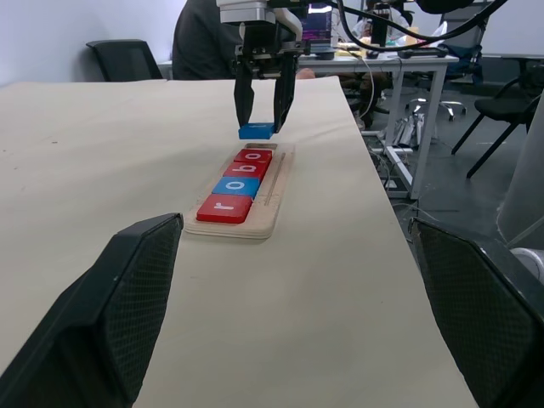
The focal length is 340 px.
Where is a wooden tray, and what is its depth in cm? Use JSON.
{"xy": [257, 227], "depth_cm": 20.5}
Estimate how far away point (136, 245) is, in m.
0.07
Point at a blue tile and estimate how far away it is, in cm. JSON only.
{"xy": [239, 186], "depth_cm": 24.6}
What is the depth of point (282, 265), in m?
0.18
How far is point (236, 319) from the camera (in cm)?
14.7
